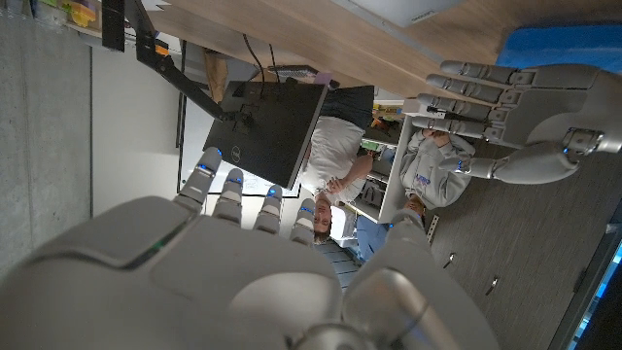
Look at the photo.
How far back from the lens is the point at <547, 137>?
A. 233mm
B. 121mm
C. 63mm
A. 233mm
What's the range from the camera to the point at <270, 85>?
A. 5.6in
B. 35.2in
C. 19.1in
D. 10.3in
B. 35.2in
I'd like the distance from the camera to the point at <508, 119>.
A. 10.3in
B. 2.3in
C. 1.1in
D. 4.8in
A. 10.3in
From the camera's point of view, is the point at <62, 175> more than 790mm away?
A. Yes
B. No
A. Yes
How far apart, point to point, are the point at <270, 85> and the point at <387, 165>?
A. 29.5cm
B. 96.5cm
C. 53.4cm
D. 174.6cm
D. 174.6cm
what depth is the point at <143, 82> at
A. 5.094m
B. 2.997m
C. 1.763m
C. 1.763m
